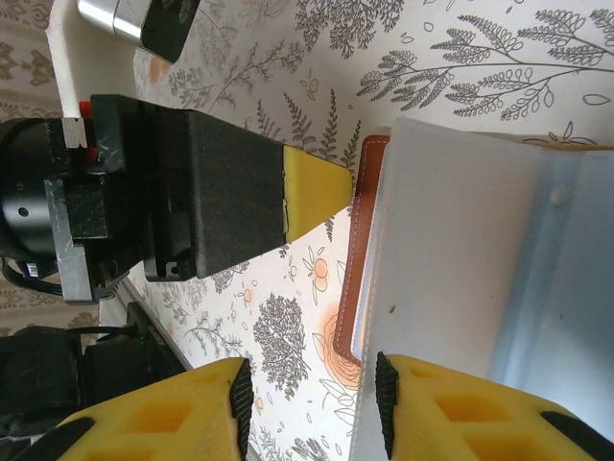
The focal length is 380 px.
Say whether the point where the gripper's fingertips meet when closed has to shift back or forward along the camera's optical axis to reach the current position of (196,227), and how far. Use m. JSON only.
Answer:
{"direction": "forward", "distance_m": 0.040}

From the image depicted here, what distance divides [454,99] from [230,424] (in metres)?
0.133

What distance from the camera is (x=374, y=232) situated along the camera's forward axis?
0.160 m

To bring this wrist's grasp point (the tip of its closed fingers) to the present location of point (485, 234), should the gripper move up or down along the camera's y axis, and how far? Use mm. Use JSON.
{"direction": "up", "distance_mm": 34}

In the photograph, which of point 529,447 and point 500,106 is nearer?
point 529,447

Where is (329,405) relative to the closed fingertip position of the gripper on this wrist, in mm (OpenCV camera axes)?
(9, 57, 104)

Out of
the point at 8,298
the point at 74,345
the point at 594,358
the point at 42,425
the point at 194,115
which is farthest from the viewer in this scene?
the point at 8,298

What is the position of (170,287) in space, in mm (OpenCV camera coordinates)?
(-143, 59, 383)

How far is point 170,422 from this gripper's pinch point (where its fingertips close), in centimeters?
3.6

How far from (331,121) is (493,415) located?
6.25 inches

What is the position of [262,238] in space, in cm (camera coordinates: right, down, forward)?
(-1.7, 0.3, 13.6)

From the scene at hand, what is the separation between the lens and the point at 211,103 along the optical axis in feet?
1.007

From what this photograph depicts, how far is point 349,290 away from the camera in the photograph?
175mm

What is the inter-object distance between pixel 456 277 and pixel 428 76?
0.082 metres

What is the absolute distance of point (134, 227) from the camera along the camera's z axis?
134mm

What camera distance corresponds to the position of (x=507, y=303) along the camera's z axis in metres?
0.123

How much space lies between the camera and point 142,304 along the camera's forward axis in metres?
0.460

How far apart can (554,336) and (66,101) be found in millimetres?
175

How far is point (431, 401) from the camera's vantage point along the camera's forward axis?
67 mm

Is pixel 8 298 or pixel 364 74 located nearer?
pixel 364 74

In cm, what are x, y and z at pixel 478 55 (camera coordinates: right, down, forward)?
(6.1, -6.3, 13.5)

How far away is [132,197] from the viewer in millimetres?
130

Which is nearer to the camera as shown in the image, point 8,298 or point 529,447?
point 529,447

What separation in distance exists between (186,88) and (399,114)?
0.255m

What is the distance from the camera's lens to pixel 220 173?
5.10 inches

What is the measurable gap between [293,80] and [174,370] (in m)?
0.287

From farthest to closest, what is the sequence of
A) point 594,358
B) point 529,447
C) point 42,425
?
point 42,425 > point 594,358 > point 529,447
